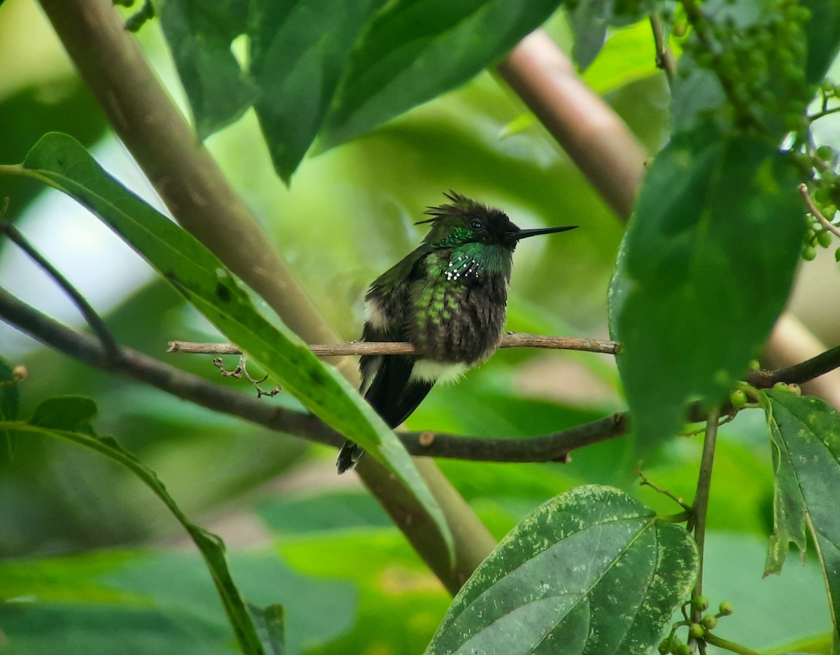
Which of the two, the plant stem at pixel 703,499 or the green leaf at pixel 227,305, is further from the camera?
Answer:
The plant stem, it's more distant.
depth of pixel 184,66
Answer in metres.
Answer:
Somewhere near 0.24 metres.
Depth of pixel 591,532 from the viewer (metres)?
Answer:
0.32 metres or so.
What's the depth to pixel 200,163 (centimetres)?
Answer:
That's 39 centimetres.
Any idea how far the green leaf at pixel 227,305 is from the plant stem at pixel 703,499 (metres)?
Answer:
About 0.12 metres, straight-line.
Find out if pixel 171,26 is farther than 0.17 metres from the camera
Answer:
Yes.
